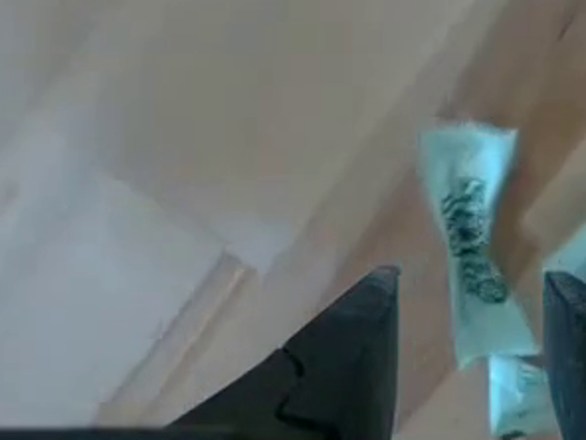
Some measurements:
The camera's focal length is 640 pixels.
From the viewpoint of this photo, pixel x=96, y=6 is 5.8 inches away.
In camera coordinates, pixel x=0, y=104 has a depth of 6.0 inches.
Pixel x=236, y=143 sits 6.1 inches from the camera.
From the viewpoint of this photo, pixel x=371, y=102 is 6.0 inches away.
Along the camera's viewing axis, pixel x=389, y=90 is 6.0 inches out.
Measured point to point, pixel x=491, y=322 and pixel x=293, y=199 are 2.3 inches apart.
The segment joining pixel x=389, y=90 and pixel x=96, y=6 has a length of 2.6 inches.
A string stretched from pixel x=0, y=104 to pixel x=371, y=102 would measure 3.2 inches.
